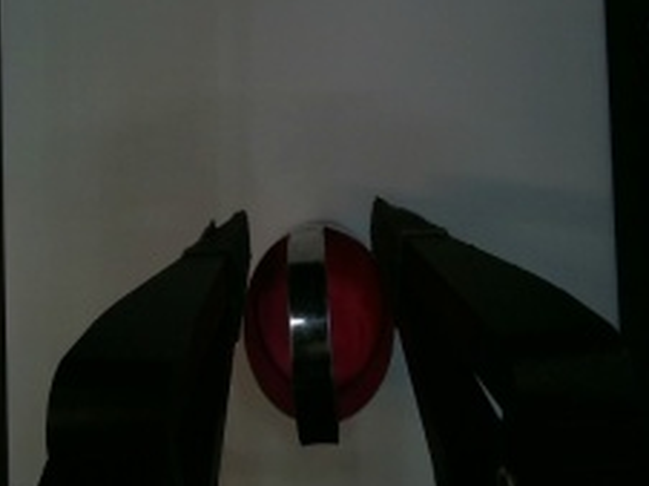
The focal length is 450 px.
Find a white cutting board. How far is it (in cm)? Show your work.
Location: (288, 18)
Opposite edges: (4, 159), (607, 148)
Apparent size = √((607 − 4)² + (159 − 148)²) = 603 px
Actual size ≈ 28.3 cm
Depth = focal length × actual size / apparent size = 450 × 28.3 / 603 = 21.1 cm
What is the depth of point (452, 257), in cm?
10.1
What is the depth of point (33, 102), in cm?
22.3
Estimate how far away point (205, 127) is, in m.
0.215
